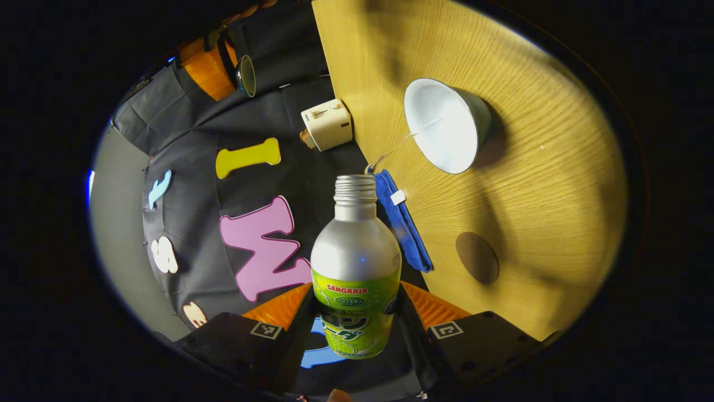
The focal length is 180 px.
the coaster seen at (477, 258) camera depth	204 millimetres
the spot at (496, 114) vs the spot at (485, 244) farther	the spot at (485, 244)
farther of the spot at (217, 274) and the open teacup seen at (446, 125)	the spot at (217, 274)
